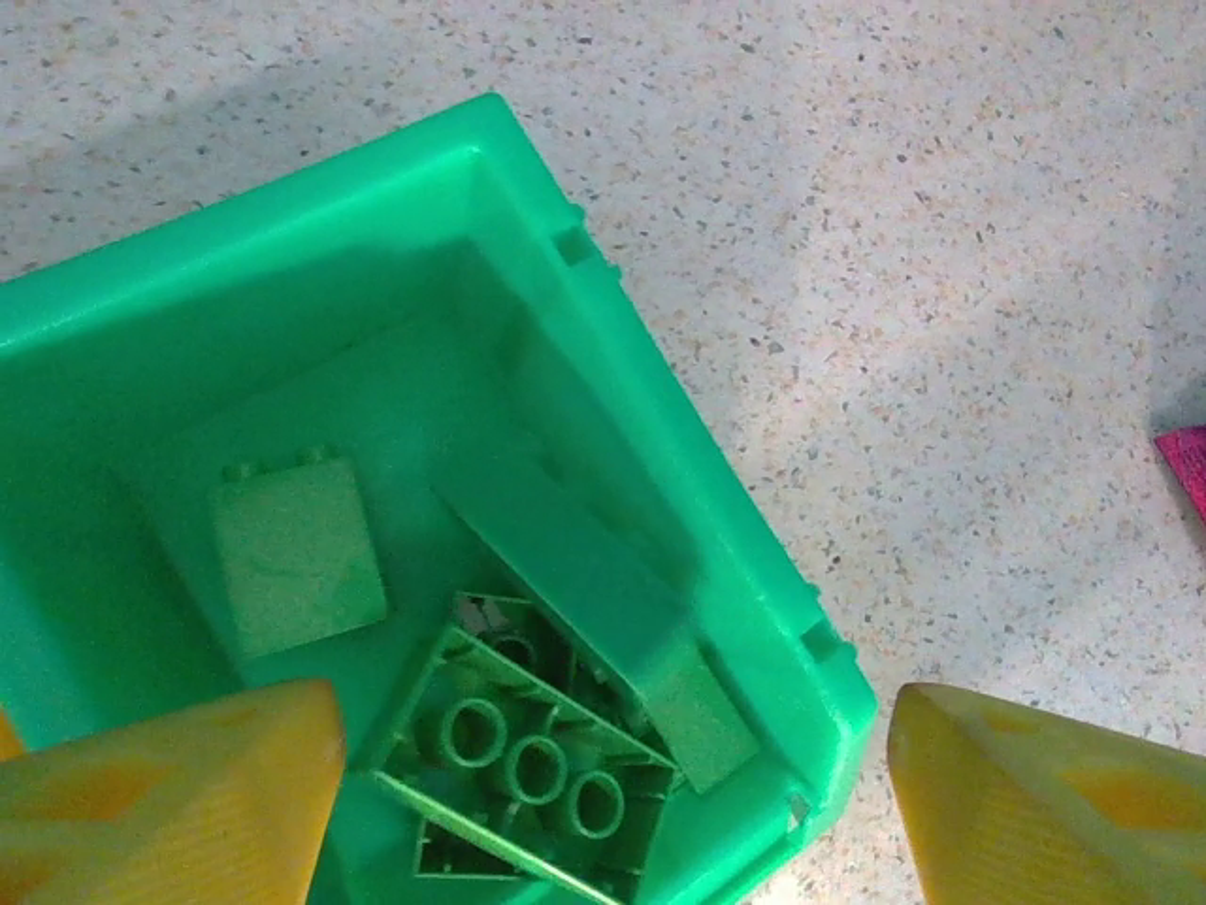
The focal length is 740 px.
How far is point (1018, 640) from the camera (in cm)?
23.8
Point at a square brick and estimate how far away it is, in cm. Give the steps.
Location: (293, 557)
Opposite edges: (275, 472), (317, 639)
Span in the image = sqrt((317 - 275)**2 + (639 - 472)**2) = 172 px
Physical span ~ 3.8 cm
Distance from the camera = focal length * physical span / span in the image = 740 * 3.8 / 172 = 16.3 cm
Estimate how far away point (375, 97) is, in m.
0.218
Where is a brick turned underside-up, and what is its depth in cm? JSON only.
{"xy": [528, 764], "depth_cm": 15.6}
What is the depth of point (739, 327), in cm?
23.3
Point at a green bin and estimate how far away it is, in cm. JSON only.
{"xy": [651, 368], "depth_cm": 14.0}
